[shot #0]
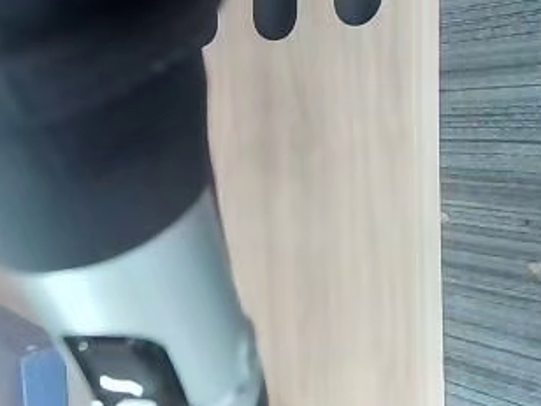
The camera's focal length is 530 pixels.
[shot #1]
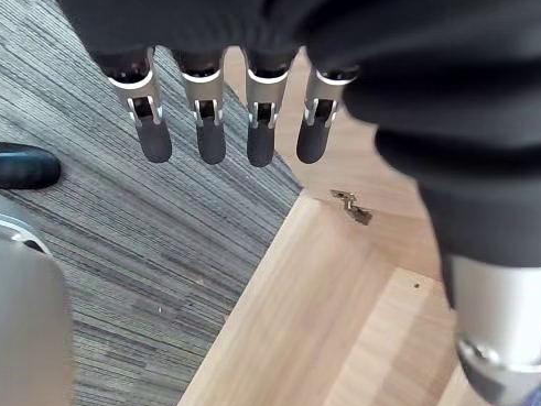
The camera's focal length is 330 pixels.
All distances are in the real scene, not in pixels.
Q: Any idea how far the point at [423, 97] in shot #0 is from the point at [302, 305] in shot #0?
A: 33.9 cm
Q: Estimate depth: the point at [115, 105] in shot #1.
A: 56.6 cm
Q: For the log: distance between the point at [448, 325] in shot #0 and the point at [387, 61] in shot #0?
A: 35.7 cm
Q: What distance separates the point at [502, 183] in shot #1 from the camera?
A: 4.1 cm
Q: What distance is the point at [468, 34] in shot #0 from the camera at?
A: 65.0 cm
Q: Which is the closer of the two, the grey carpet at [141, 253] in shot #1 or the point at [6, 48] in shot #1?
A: the point at [6, 48] in shot #1
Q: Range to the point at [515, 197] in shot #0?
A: 65.5 cm
